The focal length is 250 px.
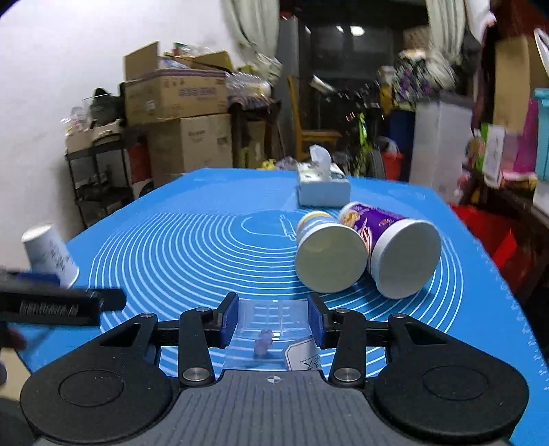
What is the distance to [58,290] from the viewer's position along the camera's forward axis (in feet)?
0.352

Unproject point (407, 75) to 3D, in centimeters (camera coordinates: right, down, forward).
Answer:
(105.8, -130.7, 151.1)

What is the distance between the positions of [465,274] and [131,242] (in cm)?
46.2

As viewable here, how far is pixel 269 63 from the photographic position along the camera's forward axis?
5.273 feet

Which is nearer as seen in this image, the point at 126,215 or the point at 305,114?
the point at 126,215

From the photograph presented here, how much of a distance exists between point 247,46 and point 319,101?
134.4 cm

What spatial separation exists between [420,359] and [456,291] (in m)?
0.237

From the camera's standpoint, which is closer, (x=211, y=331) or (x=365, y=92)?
(x=211, y=331)

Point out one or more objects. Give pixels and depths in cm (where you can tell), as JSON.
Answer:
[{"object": "blue mat", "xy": [193, 247], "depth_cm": 32.9}, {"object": "clear plastic cup", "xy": [271, 332]}]

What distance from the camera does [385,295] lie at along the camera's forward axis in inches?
8.70

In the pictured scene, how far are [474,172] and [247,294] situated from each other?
3.778ft

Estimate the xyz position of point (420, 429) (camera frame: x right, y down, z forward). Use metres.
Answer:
(0.029, 0.038, 0.035)

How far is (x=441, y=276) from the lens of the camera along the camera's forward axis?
0.839 ft

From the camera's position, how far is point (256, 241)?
0.341 m

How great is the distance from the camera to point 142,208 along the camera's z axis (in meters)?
0.467

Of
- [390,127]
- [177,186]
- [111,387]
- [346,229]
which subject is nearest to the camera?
[111,387]

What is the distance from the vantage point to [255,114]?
159.9 cm

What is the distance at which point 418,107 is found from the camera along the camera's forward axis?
1.470 meters
